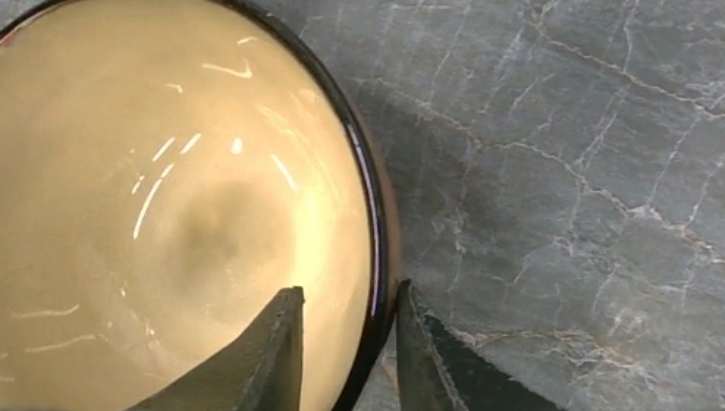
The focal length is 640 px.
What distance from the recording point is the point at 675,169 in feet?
0.561

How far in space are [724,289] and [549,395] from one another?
5.4 centimetres

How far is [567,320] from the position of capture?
0.580 ft

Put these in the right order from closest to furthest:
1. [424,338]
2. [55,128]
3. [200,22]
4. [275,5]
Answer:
[424,338] < [200,22] < [55,128] < [275,5]

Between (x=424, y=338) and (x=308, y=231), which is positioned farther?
(x=308, y=231)

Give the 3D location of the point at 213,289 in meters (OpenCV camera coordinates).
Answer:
(-0.045, 0.026, 0.192)

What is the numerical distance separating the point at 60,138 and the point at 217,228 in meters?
0.050

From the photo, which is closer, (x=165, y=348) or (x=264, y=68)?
(x=264, y=68)

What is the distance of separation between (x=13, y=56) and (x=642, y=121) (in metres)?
0.165

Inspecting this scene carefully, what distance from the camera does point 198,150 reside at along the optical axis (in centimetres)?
18.6

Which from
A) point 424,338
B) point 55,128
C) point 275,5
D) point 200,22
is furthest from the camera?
point 275,5

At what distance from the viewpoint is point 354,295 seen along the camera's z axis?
6.08 inches

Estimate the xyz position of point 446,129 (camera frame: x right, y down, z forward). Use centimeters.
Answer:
(2.5, -2.2, 18.9)

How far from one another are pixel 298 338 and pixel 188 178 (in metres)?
0.085

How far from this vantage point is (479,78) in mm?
188

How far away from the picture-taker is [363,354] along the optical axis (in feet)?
0.417

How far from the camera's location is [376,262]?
0.415ft

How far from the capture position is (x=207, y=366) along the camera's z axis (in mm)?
96

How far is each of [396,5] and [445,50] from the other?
0.021 m

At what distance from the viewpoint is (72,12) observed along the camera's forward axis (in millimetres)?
154

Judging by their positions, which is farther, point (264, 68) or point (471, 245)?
point (471, 245)

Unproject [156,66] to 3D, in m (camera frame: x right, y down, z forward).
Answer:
(-0.055, -0.037, 0.170)

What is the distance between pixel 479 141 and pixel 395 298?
70 millimetres
